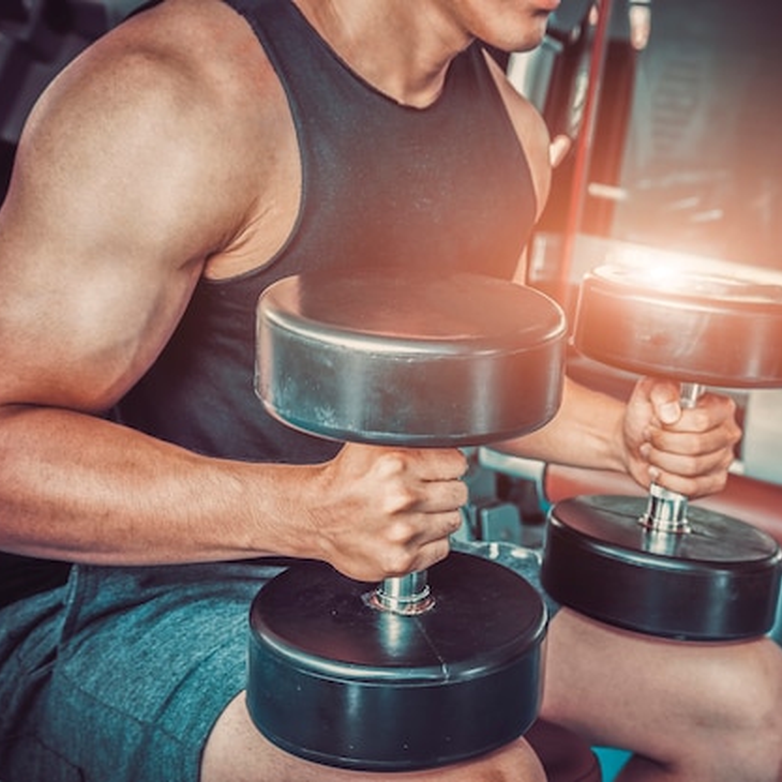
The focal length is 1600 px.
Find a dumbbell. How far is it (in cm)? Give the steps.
Position in the image: (436, 616)
Opposite edges: (387, 769), (413, 274)
Apparent span = √((413 - 387)² + (769 - 274)²) = 496 px
Physical span ≈ 33.3 cm
Distance from the camera = focal length × physical span / apparent span = 1600 × 33.3 / 496 = 107.4 cm
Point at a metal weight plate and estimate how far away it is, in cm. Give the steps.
Position in the image: (409, 357)
Opposite edges: (259, 349), (563, 364)
Apparent span = √((563 - 259)² + (364 - 349)²) = 304 px
Physical span ≈ 19.6 cm
Distance from the camera = focal length × physical span / apparent span = 1600 × 19.6 / 304 = 103.2 cm
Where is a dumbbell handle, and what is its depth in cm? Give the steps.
Position in the image: (668, 499)
Opposite edges: (661, 531), (692, 383)
Apparent span = √((692 - 661)² + (531 - 383)²) = 151 px
Physical span ≈ 13.9 cm
Distance from the camera = focal length × physical span / apparent span = 1600 × 13.9 / 151 = 147.3 cm
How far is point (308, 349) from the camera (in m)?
1.03
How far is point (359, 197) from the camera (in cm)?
132.5
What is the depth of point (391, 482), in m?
1.11
